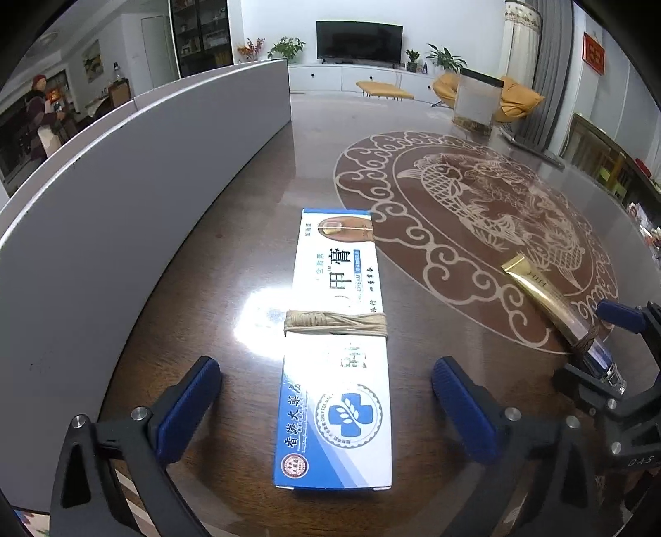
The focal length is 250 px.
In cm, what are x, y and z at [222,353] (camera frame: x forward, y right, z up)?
(11.8, -5.0, -3.2)

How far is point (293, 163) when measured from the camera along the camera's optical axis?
22.4 centimetres

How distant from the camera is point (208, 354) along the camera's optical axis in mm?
117

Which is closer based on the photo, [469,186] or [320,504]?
[320,504]

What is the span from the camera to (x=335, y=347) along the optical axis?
10.3 centimetres

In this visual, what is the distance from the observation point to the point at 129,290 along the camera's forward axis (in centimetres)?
11.6

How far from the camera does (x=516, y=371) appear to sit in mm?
106

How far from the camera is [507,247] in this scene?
159 millimetres

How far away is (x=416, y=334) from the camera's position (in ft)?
0.402

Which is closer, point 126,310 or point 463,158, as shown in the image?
point 126,310

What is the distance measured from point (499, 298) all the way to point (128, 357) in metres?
0.226

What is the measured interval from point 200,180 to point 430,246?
170mm

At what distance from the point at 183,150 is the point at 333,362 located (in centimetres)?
15.8

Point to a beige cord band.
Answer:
[337,322]

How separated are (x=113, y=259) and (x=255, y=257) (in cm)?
8.6

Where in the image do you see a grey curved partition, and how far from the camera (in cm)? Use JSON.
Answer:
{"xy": [124, 198], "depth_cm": 9.8}

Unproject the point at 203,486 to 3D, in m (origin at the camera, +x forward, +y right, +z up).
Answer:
(0.079, -0.053, -0.087)

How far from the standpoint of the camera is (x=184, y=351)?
0.118m

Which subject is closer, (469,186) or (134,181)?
(134,181)
